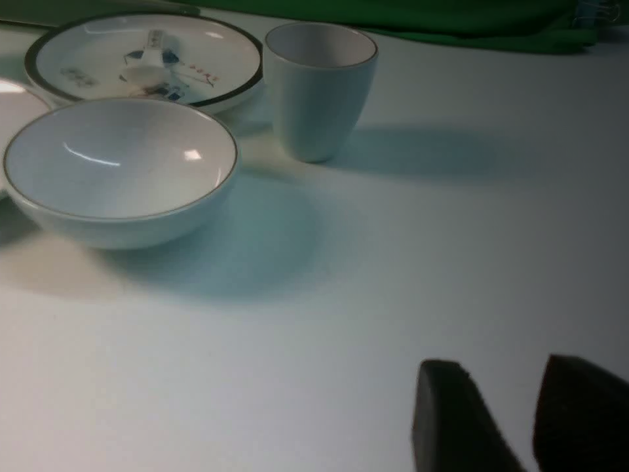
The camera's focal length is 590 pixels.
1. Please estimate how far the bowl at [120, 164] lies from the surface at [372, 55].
17 cm
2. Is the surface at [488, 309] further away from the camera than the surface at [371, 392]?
Yep
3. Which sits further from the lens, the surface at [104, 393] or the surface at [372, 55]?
The surface at [372, 55]
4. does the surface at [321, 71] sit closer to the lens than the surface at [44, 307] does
Nope
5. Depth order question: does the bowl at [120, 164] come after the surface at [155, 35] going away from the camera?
Nope
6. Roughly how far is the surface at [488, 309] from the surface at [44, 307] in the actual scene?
23 cm
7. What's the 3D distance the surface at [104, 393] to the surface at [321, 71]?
21 cm
